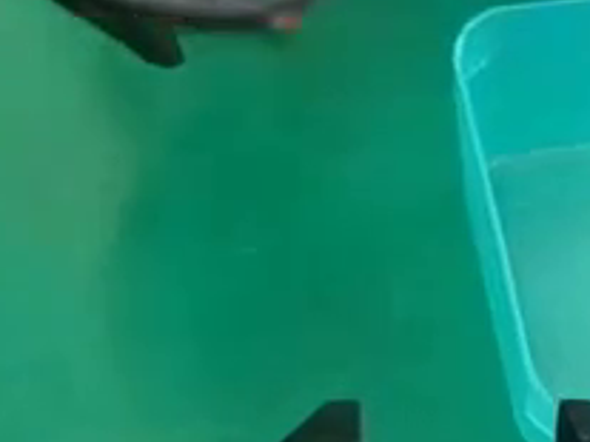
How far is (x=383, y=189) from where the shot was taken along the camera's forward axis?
12.43 inches

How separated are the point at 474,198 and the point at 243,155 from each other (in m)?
0.093

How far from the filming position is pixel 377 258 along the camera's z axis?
30.3 centimetres

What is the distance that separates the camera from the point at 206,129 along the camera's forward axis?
0.335 m

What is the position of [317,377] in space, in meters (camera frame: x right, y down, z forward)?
(0.008, 0.048, 0.284)

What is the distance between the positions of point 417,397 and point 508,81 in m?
0.101

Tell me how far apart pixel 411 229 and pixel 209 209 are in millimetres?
68

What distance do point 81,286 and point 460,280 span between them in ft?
0.402

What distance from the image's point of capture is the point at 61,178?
330 millimetres

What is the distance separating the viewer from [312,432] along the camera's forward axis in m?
0.094

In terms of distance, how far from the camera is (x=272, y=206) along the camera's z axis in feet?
1.037

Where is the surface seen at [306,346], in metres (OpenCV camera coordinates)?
(0.004, 0.039, 0.289)

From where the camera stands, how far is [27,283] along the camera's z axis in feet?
1.018

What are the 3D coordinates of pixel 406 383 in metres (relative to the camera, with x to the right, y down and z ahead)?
(0.034, 0.050, 0.280)

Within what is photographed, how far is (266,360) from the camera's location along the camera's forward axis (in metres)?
0.288

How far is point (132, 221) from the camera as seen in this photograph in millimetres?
318
